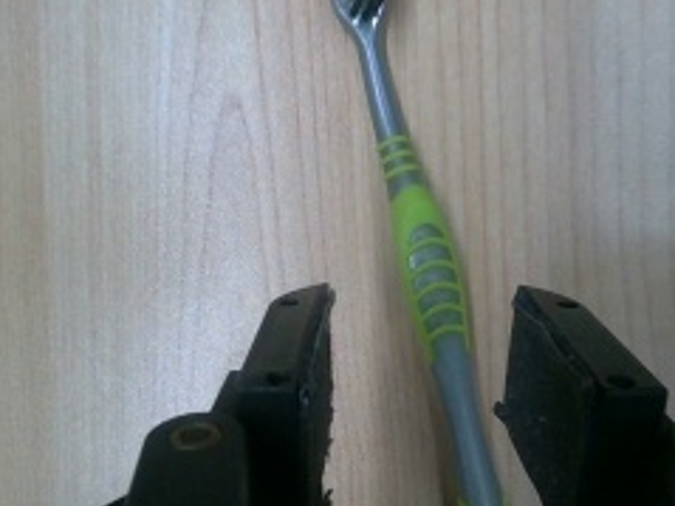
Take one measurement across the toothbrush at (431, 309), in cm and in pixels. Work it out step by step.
Physical size ≈ 1.2 cm
Edges: (411, 314), (466, 302)
Size in pixels = √((466 - 411)² + (314 - 302)²) = 56 px
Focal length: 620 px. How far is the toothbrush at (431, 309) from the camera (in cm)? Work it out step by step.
Depth = focal length × physical size / size in pixels = 620 × 1.2 / 56 = 13.3 cm
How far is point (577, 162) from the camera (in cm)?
14.0
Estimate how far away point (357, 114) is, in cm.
14.2
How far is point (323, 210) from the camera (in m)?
0.14
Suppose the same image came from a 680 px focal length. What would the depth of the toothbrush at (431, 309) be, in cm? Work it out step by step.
Depth = focal length × physical size / size in pixels = 680 × 1.2 / 56 = 14.6 cm
